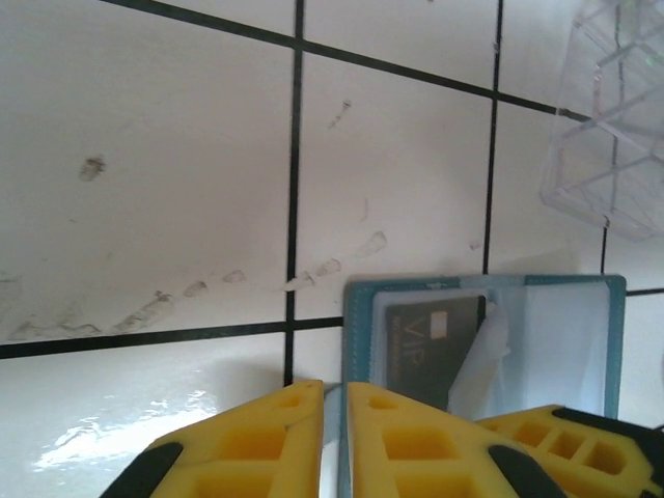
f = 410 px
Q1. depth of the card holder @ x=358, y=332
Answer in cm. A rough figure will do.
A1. Approximately 16 centimetres

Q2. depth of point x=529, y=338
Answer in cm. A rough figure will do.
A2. Approximately 21 centimetres

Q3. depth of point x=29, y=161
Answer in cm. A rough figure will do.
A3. Approximately 11 centimetres

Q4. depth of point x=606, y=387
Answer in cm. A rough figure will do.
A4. Approximately 25 centimetres

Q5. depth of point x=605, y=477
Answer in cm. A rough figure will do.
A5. Approximately 11 centimetres

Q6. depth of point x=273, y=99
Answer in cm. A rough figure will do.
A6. Approximately 14 centimetres

